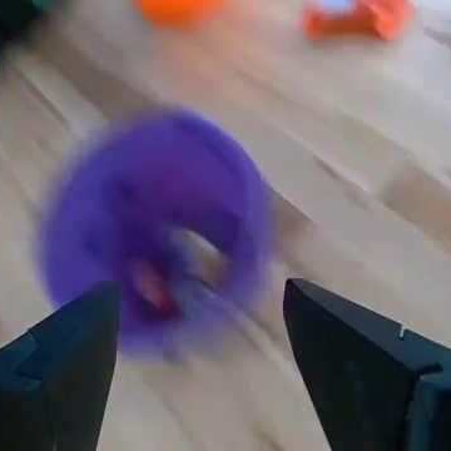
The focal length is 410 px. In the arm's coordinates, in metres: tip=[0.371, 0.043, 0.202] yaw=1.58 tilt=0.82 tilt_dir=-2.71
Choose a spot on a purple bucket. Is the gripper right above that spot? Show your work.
Purple bucket: at (164, 179)
Where the gripper would land: (307, 354)
Gap right in the picture ≈ -0.088 m
Gap up in the picture ≈ 0.132 m
Picture right, in the arm's axes = (cos(yaw), sin(yaw)) = (cos(1.58), sin(1.58)) = (-0.009, 1.000)
Picture up, in the arm's axes = (-sin(yaw), cos(yaw)) = (-1.000, -0.009)
Move = gap right × picture right + gap up × picture up = -0.088 × (-0.009, 1.000) + 0.132 × (-1.000, -0.009) = (-0.131, -0.089) m
Goal = tip + move = (0.371, 0.043) + (-0.131, -0.089) = (0.240, -0.046) m
Length of the move = √((-0.131)² + (-0.089)²) = 0.158 m
Lined up (within 0.02 m)? 0.158 ≥ 0.02, so no
